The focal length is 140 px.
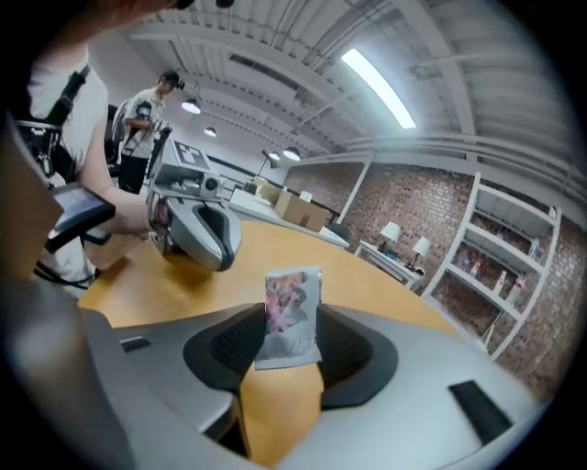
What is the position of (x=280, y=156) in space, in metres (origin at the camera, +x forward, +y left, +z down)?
(5.012, 0.452, -3.027)

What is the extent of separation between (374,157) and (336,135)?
1.277 metres

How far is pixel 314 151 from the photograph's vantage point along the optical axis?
458.2 centimetres

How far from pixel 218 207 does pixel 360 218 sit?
9.116 feet

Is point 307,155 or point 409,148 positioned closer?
point 409,148

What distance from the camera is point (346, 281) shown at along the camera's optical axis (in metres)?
0.357

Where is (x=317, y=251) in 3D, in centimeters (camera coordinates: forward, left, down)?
(49.9, -9.6, 6.5)

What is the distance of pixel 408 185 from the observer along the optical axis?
1.756 m

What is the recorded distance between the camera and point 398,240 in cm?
176.0

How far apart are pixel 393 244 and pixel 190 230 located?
237.2 cm

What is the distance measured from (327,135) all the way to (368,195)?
2.148 meters

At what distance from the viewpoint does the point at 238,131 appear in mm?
4282

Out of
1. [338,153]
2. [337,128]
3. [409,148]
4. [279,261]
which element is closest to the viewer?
[279,261]

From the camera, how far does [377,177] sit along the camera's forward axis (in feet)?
7.664

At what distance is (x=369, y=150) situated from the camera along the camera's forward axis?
8.169 ft

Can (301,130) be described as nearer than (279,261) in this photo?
No

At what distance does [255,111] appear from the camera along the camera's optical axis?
3.268 metres
